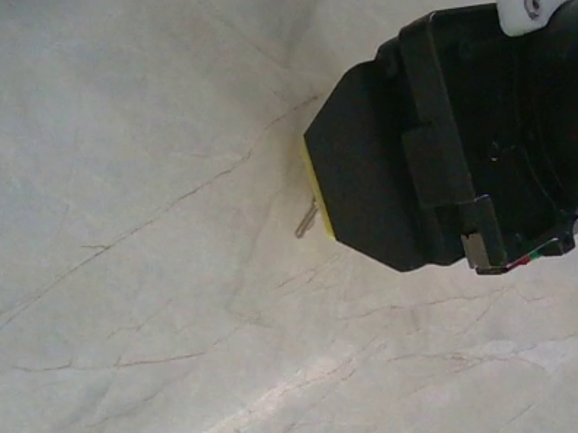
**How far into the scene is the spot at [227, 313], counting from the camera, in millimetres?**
214 mm

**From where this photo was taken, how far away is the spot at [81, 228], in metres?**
0.190 m

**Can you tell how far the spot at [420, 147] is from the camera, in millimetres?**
136 mm

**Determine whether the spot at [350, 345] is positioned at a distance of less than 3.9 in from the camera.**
no

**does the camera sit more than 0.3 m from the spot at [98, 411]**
no

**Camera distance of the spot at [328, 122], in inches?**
6.9 in

